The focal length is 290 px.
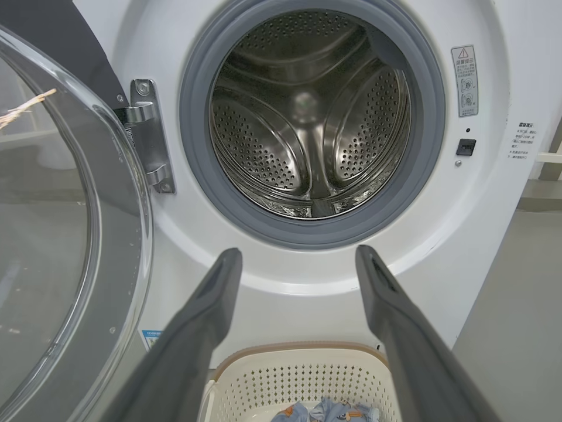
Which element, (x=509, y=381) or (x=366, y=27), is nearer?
(x=366, y=27)

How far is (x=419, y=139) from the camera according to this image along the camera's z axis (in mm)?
350

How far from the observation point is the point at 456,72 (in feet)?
1.014

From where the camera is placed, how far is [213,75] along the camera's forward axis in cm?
31.8

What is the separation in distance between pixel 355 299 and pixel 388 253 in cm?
9.3

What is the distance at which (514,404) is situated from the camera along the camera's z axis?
1.596 feet

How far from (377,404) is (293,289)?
0.229 meters

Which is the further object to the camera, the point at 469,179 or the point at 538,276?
the point at 538,276

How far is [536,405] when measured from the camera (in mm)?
483

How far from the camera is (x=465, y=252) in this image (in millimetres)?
410

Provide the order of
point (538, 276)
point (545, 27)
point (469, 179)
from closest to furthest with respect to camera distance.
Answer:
point (545, 27) → point (469, 179) → point (538, 276)

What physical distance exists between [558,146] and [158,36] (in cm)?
161.1

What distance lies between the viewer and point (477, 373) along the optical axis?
53.1cm

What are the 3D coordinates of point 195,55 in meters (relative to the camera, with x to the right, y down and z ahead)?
(-0.089, -0.162, 0.305)

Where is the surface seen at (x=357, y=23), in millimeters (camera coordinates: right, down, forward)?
(85, -209, 309)

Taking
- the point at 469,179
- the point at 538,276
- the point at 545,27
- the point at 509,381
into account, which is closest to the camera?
the point at 545,27

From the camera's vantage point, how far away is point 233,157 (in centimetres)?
39.4

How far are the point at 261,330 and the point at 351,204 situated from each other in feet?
0.852

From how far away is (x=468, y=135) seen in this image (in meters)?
0.342

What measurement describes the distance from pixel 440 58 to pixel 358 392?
0.514 meters

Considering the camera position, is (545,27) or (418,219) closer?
(545,27)

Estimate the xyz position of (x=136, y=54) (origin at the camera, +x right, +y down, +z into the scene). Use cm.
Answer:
(-15.0, -16.3, 30.6)

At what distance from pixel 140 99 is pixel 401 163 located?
325 millimetres
